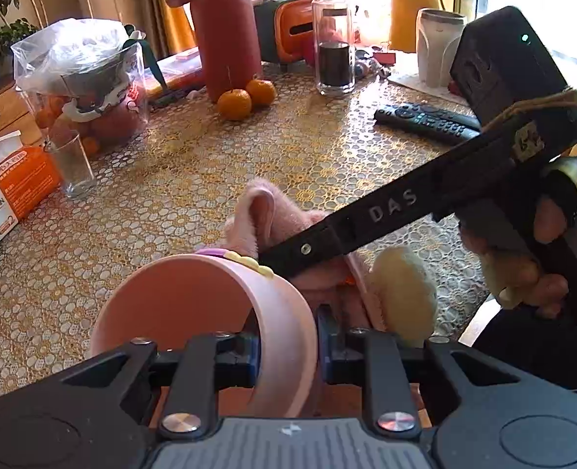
Roughly how much farther back than the spot at pixel (559, 205) is the spot at pixel (414, 93)?
A) 228 millimeters
B) 426 millimeters
B

Compute the norm of the vector from the spot at pixel (512, 218) to the spot at pixel (46, 343).
A) 364 millimeters
B) 598 millimeters
C) 221 millimeters
D) 135 millimeters
A

From this vantage point, how far off is the spot at pixel (46, 343)?
A) 545 millimeters
B) 269 millimeters
B

